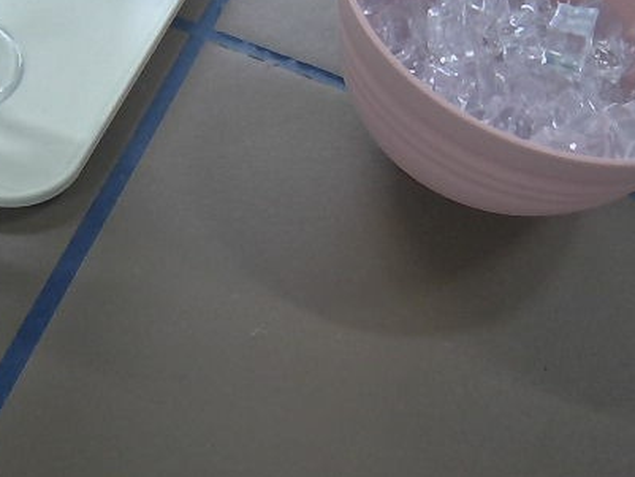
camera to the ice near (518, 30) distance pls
It's about 38.3 centimeters away.
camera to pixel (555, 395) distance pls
It's about 34.5 centimeters away.
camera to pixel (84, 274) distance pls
It's about 32.6 centimeters away.
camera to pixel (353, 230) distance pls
It's about 37.1 centimeters away.
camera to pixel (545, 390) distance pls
It's about 34.5 centimeters away.
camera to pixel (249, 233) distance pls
It's about 35.7 centimeters away.
